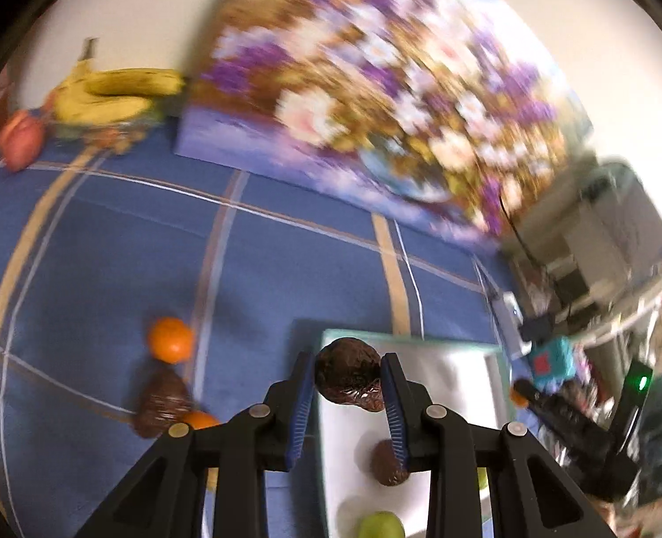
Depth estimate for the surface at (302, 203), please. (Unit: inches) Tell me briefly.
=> The range from the camera to the surface at (302, 203) is 13.6 inches.
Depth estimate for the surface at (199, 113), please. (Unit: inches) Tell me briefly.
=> The range from the camera to the surface at (199, 113) is 10.4 inches.
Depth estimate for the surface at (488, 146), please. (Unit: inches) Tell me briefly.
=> The range from the camera to the surface at (488, 146) is 13.1 inches.
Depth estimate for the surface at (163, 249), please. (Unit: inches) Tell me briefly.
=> The range from the camera to the surface at (163, 249) is 8.9 inches.
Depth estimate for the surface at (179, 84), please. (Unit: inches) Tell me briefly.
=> The range from the camera to the surface at (179, 84) is 9.3 inches.
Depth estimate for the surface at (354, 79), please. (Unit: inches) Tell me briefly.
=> The range from the camera to the surface at (354, 79) is 10.4 inches.
